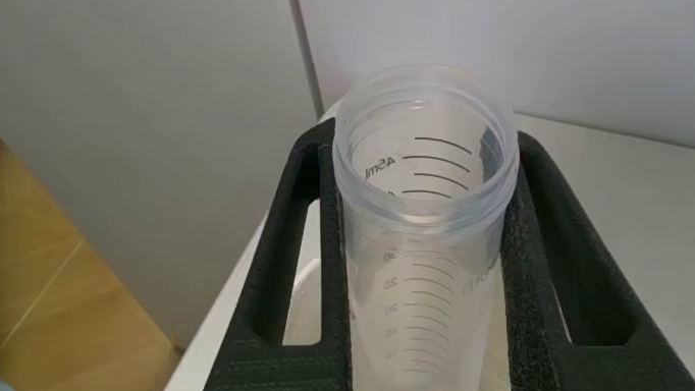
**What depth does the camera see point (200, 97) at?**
Around 50.1 centimeters

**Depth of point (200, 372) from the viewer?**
Around 27.5 centimeters

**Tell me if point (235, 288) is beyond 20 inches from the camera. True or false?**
False

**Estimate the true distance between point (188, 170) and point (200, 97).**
Around 13.0 centimeters

